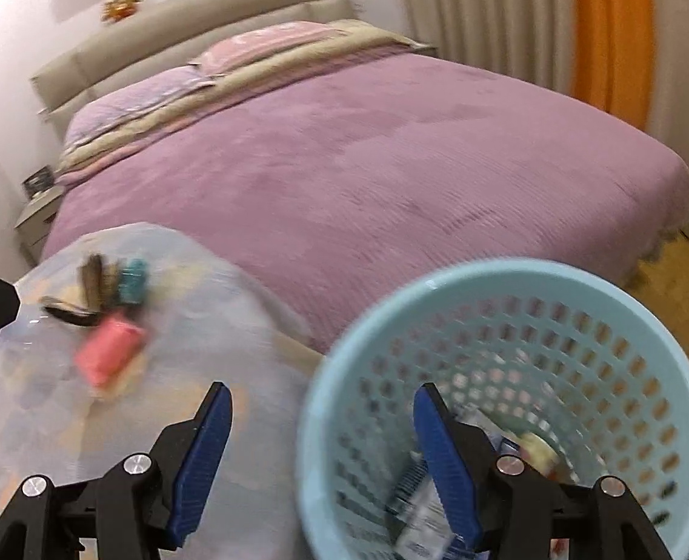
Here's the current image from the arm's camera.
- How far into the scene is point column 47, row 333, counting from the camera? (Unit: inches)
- 11.2 inches
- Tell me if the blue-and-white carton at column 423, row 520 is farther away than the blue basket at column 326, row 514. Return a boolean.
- True
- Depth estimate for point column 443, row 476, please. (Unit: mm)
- 84 millimeters
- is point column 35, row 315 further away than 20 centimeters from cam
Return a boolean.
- True
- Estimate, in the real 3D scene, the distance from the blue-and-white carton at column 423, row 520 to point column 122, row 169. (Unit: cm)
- 141.4 centimeters
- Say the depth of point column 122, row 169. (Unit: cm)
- 116.7 centimeters
